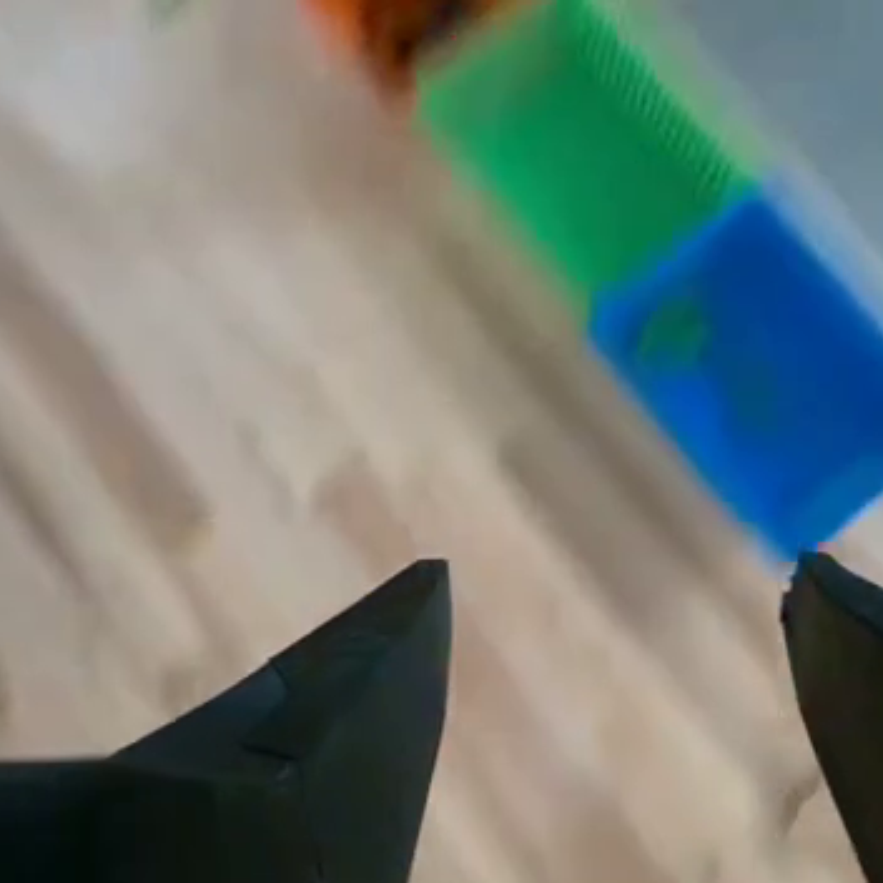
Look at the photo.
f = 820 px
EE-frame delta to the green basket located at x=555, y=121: left: 10 mm / up: 70 mm / forward: 400 mm
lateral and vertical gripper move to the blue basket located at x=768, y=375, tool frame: right: 104 mm / down: 58 mm
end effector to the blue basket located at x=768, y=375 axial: 329 mm
